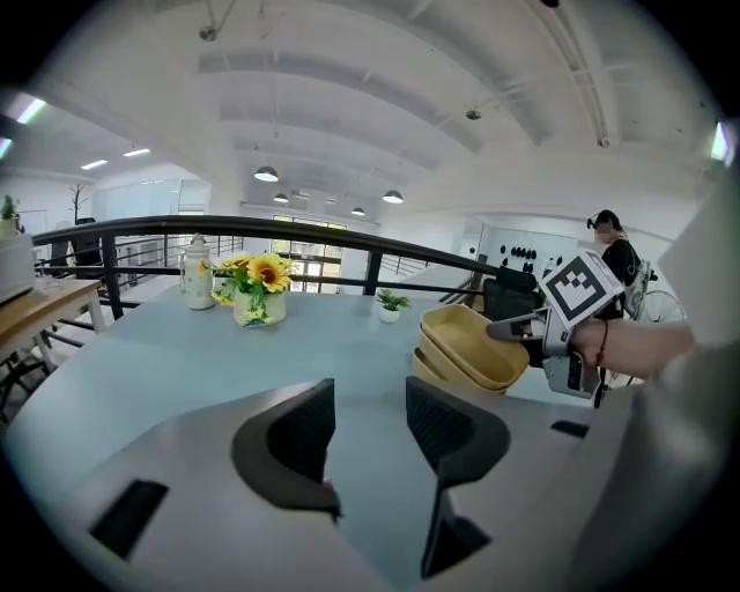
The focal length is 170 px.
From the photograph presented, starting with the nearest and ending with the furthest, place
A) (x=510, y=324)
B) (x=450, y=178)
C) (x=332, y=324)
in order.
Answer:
(x=510, y=324) < (x=332, y=324) < (x=450, y=178)

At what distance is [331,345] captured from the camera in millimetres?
361

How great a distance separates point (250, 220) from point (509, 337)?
2.784ft

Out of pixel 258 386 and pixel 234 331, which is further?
pixel 234 331

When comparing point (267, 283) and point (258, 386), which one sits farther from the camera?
point (267, 283)

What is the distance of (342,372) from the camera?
0.287m

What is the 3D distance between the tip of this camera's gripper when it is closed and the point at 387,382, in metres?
0.200

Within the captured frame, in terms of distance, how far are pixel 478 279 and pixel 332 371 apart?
12.579ft

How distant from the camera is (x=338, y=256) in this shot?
19.380 feet

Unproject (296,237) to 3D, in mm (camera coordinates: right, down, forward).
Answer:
(-307, -239, 678)

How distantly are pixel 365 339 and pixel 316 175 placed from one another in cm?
590.9

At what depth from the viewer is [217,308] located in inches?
15.49

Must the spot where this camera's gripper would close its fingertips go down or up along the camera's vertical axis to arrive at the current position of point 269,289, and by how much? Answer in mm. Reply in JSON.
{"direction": "up", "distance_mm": 64}

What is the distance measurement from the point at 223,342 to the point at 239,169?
6186mm

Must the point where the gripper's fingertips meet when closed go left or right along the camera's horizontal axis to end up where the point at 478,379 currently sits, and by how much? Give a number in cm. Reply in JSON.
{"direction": "right", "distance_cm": 12.6}

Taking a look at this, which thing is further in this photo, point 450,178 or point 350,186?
point 350,186

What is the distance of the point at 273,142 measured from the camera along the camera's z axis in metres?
3.141

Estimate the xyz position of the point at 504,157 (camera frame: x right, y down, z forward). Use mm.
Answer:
(2651, -2712, 2400)

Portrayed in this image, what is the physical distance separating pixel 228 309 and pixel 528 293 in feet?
5.849

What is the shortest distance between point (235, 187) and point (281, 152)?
205.9cm

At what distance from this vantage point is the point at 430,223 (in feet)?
15.107

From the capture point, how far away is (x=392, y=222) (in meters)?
6.096

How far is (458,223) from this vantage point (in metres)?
3.882

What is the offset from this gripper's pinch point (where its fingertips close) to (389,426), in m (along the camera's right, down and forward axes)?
(0.017, 0.121, 0.090)

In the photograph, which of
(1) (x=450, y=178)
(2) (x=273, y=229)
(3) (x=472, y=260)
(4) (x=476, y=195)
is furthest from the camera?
(1) (x=450, y=178)

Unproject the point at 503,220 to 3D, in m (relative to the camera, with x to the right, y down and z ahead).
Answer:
(3.462, -1.945, 3.700)

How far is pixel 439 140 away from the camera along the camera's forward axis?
2908 millimetres
